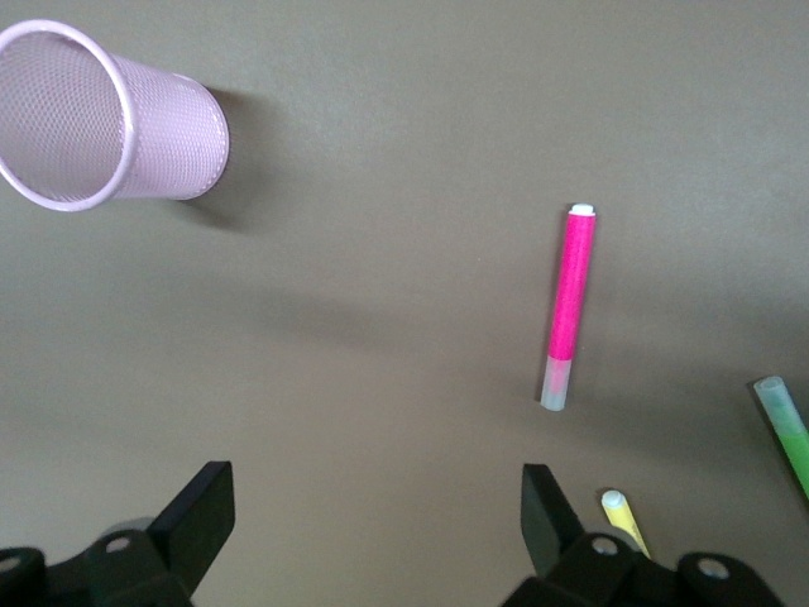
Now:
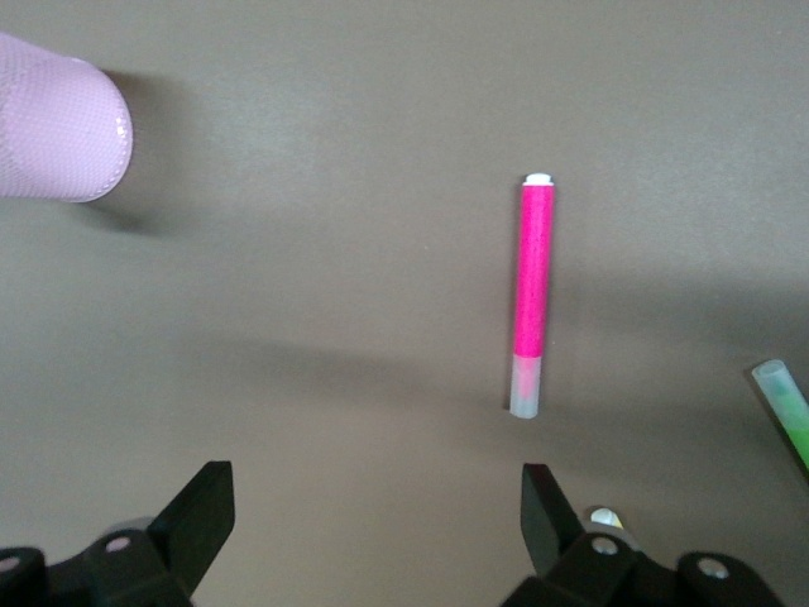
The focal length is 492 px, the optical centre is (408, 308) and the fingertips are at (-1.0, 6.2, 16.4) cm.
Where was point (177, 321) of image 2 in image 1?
[257, 307]
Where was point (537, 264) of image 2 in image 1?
[575, 284]
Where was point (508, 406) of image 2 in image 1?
[539, 399]
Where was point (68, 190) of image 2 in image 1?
[172, 189]
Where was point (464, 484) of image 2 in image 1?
[495, 462]
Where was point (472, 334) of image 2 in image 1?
[513, 335]
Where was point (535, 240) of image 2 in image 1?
[575, 262]
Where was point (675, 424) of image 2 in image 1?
[683, 423]
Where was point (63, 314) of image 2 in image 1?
[159, 295]
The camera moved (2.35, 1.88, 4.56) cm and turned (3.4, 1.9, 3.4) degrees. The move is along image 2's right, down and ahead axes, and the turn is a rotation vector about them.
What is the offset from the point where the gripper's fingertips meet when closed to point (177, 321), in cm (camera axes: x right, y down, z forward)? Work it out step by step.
Match in image 1: (257, 307)
Lens distortion: small
With the camera's turn undone = (257, 307) rotated by (-3.4, -1.9, -3.4) degrees = (240, 346)
Shift in x = 240 - 177 = 63 px
Pixels from centre = 240 - 408 = -168 px
Depth = (focal length * move right - pixels from centre * move ahead) / shift = (492 * 2.35 - (-168) * 4.56) / 63 = (1156.2 - (-766.08)) / 63 = 1922.28 / 63 = 30.5 cm
Right of the camera = (x - centre x) * depth / focal length = (177 - 408) * 30.5 / 492 = -14.3 cm
Down from the camera = (y - centre y) * depth / focal length = (321 - 308) * 30.5 / 492 = 0.8 cm
Offset = (right, down, depth) - fingertips = (-14.3, 0.8, 30.5) - (-1.0, 6.2, 16.4) = (-13.3, -5.4, 14.1) cm
Would closing now pinch that exact spot? no
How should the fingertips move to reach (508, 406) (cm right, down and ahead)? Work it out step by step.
Match in image 1: (539, 399)
Lens distortion: small
With the camera's turn undone = (539, 399) rotated by (-3.4, -1.9, -3.4) degrees = (529, 421)
Shift in x = 529 - 508 = 21 px
Pixels from centre = 529 - 408 = 121 px
Depth = (focal length * move right - pixels from centre * move ahead) / shift = (492 * 2.35 - 121 * 4.56) / 21 = (1156.2 - 551.76) / 21 = 604.44 / 21 = 28.8 cm
Right of the camera = (x - centre x) * depth / focal length = (508 - 408) * 28.8 / 492 = 5.9 cm
Down from the camera = (y - centre y) * depth / focal length = (406 - 308) * 28.8 / 492 = 5.7 cm
Offset = (right, down, depth) - fingertips = (5.9, 5.7, 28.8) - (-1.0, 6.2, 16.4) = (6.9, -0.5, 12.4) cm
Would closing now pinch that exact spot? no
